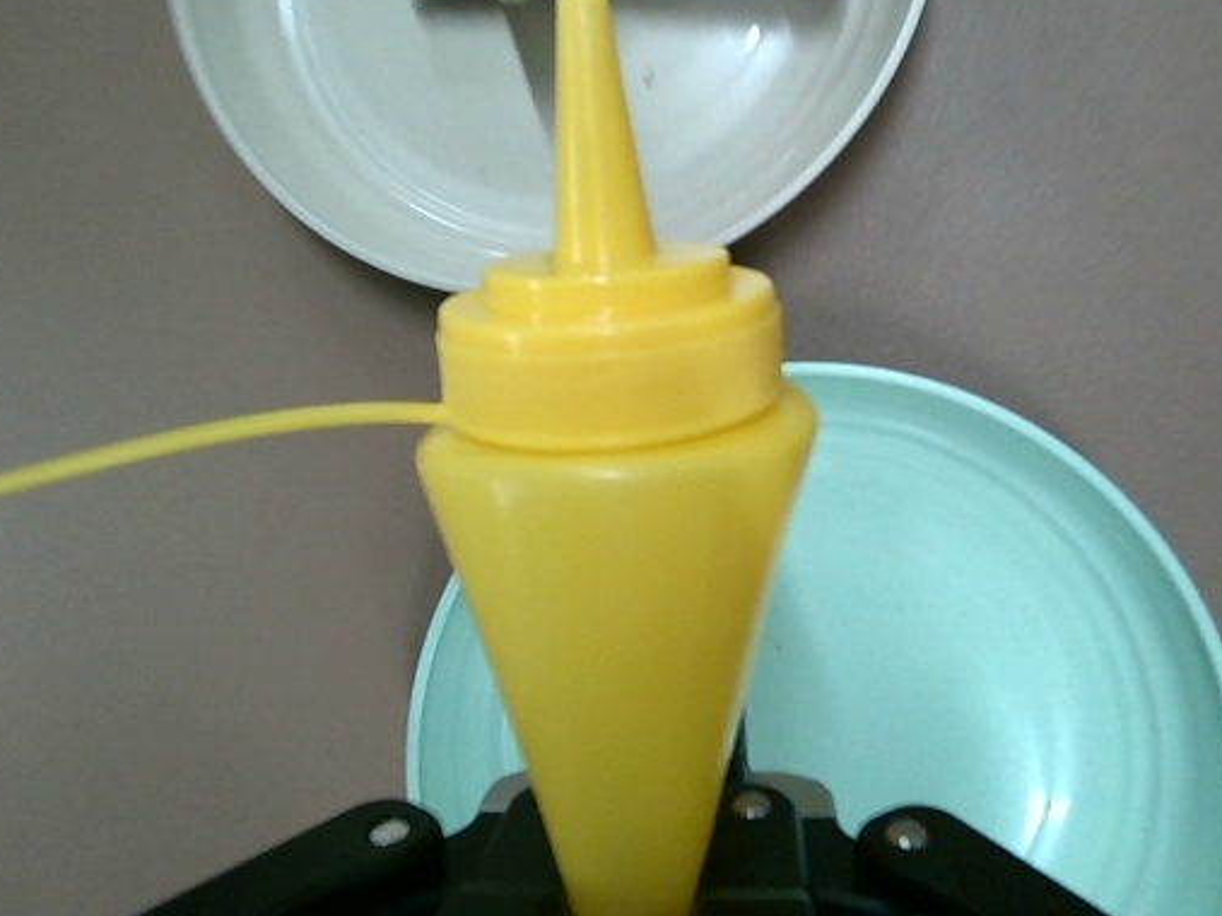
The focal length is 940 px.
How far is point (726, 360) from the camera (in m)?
0.083
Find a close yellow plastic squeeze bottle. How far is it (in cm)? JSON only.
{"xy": [615, 461], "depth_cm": 8.0}
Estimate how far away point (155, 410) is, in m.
0.268
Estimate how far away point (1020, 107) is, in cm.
24.0
